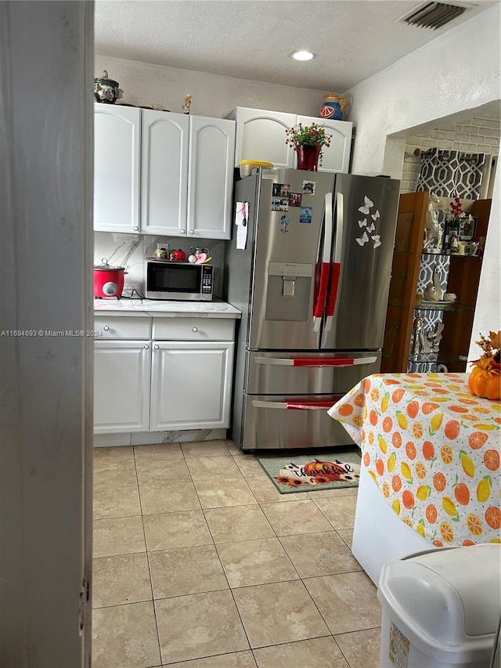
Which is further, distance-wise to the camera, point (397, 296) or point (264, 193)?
point (397, 296)

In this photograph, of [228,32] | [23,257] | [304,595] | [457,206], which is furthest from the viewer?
[457,206]

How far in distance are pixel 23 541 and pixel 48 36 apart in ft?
1.73

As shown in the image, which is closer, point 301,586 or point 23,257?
point 23,257

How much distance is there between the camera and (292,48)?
3156 mm

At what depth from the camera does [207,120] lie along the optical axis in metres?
3.42

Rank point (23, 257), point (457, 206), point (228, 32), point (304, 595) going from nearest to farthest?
1. point (23, 257)
2. point (304, 595)
3. point (228, 32)
4. point (457, 206)

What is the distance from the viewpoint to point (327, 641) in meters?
1.81

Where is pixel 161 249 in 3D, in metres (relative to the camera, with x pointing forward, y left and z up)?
(3.72, 0.66, 0.63)

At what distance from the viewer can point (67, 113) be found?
492 mm

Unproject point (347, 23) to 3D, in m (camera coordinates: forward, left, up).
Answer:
(2.76, -0.53, 1.71)

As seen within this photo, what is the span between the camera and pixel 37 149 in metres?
0.49

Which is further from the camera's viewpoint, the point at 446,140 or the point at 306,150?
the point at 446,140

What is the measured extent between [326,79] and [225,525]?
3.16 meters

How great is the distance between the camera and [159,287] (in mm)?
3557

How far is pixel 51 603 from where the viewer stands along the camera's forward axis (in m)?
0.58

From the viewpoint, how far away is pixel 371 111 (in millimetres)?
3621

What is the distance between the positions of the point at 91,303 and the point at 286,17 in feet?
9.05

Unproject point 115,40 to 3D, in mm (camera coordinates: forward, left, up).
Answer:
(3201, 863, 1876)

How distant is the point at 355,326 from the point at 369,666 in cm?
203

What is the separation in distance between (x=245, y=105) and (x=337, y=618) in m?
3.45

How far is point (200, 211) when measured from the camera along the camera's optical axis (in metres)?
3.54

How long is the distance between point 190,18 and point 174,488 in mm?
2654
